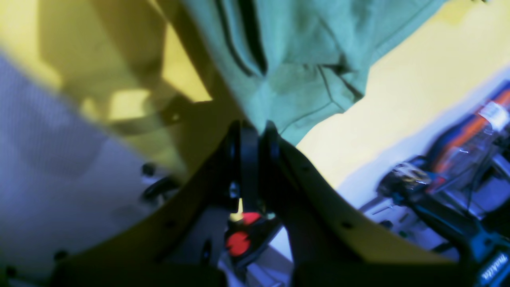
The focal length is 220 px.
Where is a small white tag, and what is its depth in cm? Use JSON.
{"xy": [493, 112], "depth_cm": 33.6}
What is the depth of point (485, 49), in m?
0.224
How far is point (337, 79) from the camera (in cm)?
14.3
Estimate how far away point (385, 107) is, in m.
0.214
